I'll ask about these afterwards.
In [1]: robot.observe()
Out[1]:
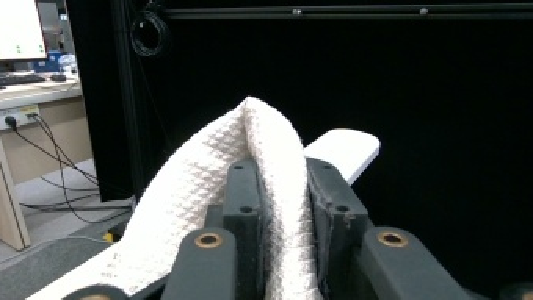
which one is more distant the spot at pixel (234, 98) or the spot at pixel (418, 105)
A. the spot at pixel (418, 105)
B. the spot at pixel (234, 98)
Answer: B
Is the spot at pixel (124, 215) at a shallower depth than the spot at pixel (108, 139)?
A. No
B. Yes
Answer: A
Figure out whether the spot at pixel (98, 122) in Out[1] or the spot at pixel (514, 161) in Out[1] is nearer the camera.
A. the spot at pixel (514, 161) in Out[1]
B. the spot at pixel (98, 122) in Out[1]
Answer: A
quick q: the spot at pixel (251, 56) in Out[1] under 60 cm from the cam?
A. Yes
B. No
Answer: B
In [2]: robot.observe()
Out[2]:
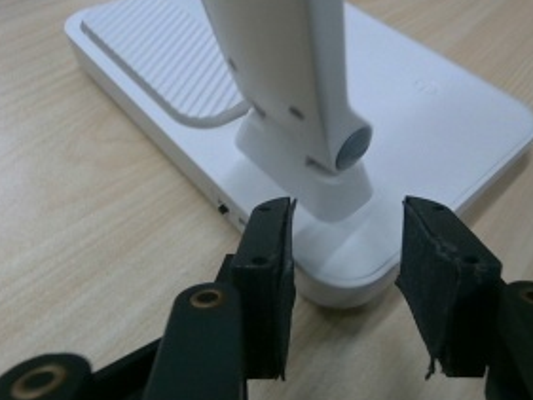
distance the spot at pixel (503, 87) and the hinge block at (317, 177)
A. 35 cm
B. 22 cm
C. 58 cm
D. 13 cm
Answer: D
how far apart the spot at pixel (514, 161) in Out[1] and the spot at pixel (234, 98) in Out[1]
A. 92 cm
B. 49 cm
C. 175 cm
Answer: A
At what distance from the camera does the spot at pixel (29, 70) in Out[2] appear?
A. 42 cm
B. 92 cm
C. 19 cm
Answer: C
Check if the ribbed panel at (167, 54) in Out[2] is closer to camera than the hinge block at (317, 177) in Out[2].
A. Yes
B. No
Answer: B
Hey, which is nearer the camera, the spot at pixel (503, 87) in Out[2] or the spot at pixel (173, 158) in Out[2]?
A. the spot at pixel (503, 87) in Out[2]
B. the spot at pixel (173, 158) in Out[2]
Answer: B
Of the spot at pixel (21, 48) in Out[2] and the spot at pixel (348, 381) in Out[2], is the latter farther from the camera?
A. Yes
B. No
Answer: B
